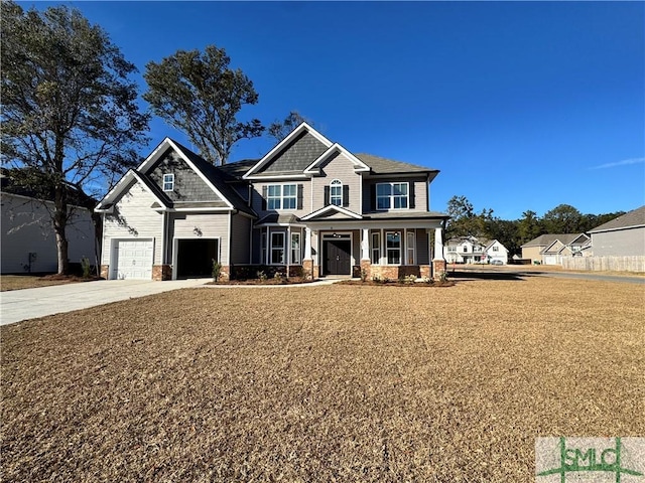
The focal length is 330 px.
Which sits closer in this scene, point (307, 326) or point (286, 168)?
point (307, 326)

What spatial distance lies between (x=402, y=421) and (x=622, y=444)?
6.27 feet

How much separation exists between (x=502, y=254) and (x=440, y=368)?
82.9 m

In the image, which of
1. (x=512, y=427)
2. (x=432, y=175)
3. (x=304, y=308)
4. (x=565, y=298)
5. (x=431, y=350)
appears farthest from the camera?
(x=432, y=175)

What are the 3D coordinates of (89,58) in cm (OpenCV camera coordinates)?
(-1315, -1031, 1834)

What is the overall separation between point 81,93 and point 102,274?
10424 millimetres

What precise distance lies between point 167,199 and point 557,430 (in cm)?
1931

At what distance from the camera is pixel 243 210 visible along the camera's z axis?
18594 millimetres

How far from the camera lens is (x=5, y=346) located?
5465 mm

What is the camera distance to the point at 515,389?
3910 mm

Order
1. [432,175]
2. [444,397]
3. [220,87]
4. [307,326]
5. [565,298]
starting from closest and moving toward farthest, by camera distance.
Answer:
1. [444,397]
2. [307,326]
3. [565,298]
4. [432,175]
5. [220,87]

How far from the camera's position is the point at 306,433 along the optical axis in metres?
3.06

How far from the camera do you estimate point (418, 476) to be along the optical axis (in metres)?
2.49

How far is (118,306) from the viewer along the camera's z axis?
9109 mm

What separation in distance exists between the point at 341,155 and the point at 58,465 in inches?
735

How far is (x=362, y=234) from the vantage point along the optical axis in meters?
18.0

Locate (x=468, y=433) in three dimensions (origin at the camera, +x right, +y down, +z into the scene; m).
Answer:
(1.36, 1.79, 3.04)

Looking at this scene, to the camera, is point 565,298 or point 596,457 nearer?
point 596,457

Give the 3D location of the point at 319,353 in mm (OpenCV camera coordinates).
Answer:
(-40, 1779, 5152)

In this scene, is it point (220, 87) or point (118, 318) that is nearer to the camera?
point (118, 318)

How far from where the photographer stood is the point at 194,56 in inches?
1144

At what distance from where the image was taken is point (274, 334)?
6.18 metres

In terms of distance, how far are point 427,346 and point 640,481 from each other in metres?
3.09
